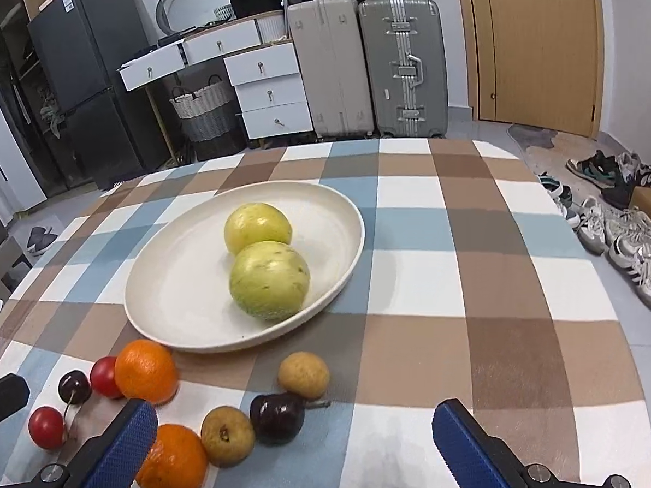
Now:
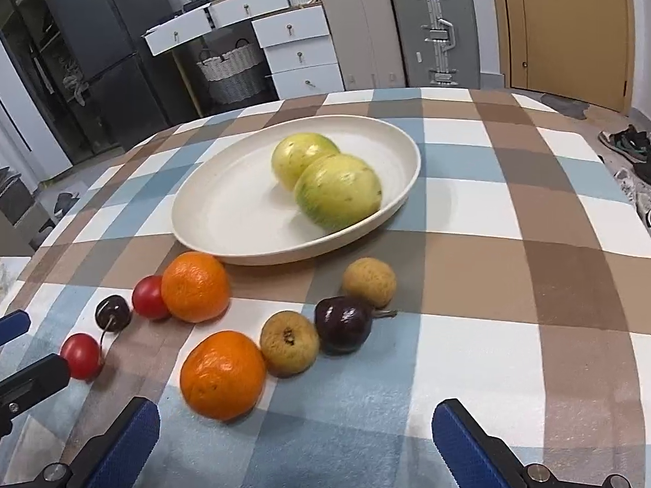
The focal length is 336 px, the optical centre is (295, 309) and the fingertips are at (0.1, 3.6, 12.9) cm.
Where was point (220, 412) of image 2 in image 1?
out of view
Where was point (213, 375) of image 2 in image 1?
[158, 468]
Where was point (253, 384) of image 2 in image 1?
[195, 473]
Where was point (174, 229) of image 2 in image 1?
[127, 308]
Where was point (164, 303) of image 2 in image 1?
[117, 387]
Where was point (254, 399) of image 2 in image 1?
[197, 485]
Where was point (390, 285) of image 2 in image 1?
[321, 382]
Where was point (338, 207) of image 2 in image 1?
[264, 302]
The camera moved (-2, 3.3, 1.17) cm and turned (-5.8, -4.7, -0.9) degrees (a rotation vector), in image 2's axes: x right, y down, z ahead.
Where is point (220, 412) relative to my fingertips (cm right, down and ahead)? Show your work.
In image 1: out of view, so can't triangulate
Depth by eye ~ 14.7 cm
Right of the camera ~ -3.4 cm
Down from the camera ~ 4.7 cm
Offset = (right, down, depth) - fingertips = (-3.4, 4.7, 14.7) - (0.1, 3.6, 12.9) = (-3.5, 1.1, 1.8) cm
Would closing now pinch that exact spot? maybe
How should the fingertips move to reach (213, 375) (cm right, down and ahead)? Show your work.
In image 1: (158, 468)
Lens distortion: too large to triangulate
Depth by eye ~ 14.3 cm
Right of the camera = (x - centre x) * depth / focal length = (213 - 295) * 14.3 / 336 = -3.5 cm
Down from the camera = (y - centre y) * depth / focal length = (375 - 309) * 14.3 / 336 = 2.8 cm
Offset = (right, down, depth) - fingertips = (-3.5, 2.8, 14.3) - (0.1, 3.6, 12.9) = (-3.6, -0.8, 1.4) cm
Would closing now pinch that exact spot? no
